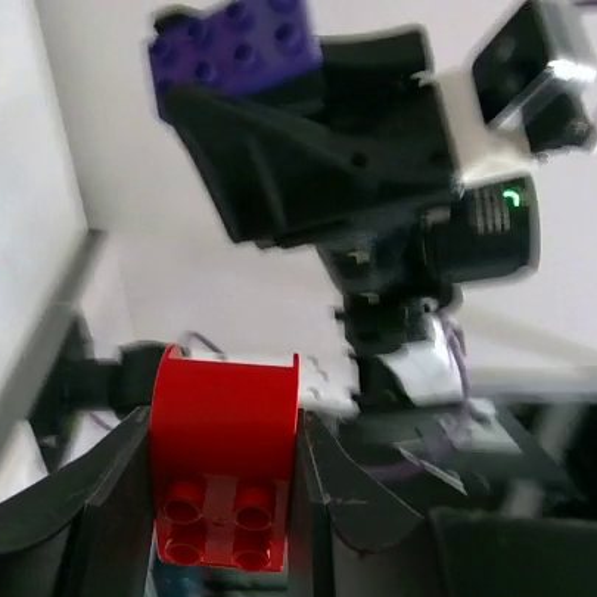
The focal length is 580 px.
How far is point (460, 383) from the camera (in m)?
0.561
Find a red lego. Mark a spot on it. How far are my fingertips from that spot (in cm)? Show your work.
Where the fingertips would meet: pixel (212, 424), depth ≈ 14.9 cm
Red lego: pixel (224, 419), depth ≈ 12.3 cm
Ahead = object depth - fingertip depth = 12.3 - 14.9 = -2.6 cm
Right of the fingertips ≈ 0.4 cm
Down from the fingertips ≈ -0.4 cm
Total distance = sqrt(ahead^2 + right^2 + down^2) = sqrt((-2.6)^2 + 0.4^2 + (-0.4)^2) = 2.7 cm
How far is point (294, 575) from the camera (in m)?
0.099
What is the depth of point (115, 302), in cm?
88.5
